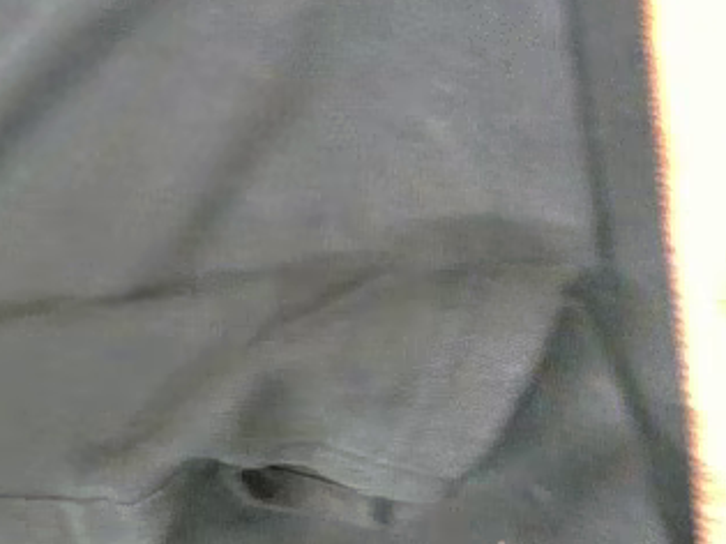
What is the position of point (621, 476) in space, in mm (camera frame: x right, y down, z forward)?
(57, 46, 176)

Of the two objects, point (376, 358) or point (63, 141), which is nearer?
point (376, 358)

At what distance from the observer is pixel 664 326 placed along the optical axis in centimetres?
17.6

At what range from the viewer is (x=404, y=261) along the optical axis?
0.190m

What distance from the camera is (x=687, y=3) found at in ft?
0.584

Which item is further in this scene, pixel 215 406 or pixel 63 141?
pixel 63 141

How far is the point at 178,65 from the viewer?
0.685ft

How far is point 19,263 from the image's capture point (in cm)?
22.0

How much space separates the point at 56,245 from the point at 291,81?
86mm

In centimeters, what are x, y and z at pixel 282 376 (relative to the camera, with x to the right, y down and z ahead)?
(-2.2, 2.8, 19.7)

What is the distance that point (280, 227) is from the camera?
199 millimetres

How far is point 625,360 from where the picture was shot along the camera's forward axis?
0.581ft

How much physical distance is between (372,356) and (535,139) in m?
0.064

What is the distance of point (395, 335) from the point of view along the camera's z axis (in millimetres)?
190

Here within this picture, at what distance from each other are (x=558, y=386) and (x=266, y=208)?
0.085 m

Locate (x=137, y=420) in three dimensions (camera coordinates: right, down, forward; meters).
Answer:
(-0.065, 0.043, 0.207)

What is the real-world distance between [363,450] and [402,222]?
5.8 centimetres

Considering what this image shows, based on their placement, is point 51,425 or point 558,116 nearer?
point 558,116

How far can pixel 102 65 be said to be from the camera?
0.706 feet

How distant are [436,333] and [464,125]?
5.1 centimetres

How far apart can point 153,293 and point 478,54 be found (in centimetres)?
10.6
